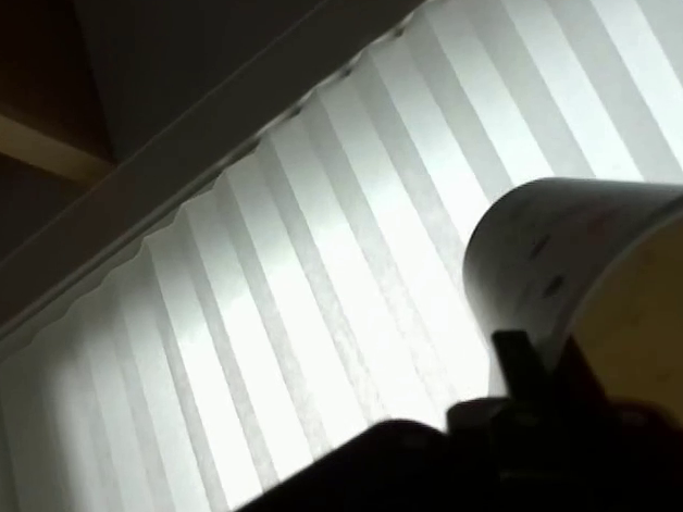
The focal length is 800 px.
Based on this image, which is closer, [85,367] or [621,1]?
[621,1]

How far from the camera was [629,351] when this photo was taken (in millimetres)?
247

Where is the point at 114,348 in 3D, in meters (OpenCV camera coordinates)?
(-0.280, 0.115, 1.000)

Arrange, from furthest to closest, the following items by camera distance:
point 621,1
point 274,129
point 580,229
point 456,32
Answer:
point 274,129 → point 456,32 → point 621,1 → point 580,229

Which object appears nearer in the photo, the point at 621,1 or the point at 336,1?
the point at 621,1

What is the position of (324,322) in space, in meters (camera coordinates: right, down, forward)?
(-0.017, 0.070, 0.836)

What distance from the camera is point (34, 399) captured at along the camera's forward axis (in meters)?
1.057

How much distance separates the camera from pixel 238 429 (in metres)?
0.870

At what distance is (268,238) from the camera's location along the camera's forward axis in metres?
0.906

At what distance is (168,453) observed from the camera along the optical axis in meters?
0.915

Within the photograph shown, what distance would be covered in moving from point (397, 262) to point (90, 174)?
0.470 m

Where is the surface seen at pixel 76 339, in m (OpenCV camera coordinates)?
(-0.339, 0.109, 1.042)

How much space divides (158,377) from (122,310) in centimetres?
11.1

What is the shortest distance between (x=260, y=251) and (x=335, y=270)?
10.5cm

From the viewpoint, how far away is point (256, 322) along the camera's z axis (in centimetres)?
89.0

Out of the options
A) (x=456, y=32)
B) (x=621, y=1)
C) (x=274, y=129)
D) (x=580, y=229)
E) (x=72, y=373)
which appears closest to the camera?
(x=580, y=229)

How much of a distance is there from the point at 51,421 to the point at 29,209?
0.963 ft

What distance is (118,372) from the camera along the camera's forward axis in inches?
38.90

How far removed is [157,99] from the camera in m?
1.032

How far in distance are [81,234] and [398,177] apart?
0.455 meters

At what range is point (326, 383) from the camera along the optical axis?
82.1 centimetres

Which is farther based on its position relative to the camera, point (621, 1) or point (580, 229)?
point (621, 1)
